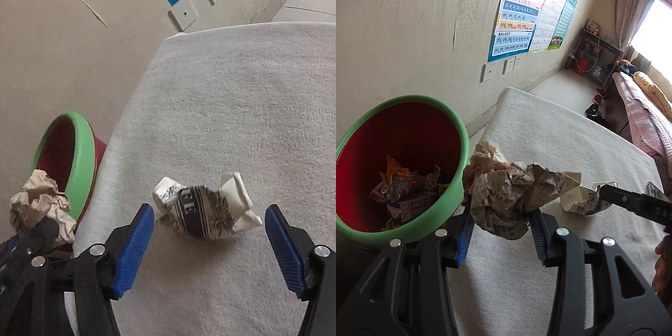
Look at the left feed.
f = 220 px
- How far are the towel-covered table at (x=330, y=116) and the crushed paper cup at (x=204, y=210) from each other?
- about 13.0 cm
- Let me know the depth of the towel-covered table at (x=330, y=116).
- about 13.7 cm
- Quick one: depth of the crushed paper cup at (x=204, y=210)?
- about 13.3 cm
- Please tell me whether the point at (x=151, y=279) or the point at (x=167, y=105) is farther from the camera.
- the point at (x=167, y=105)
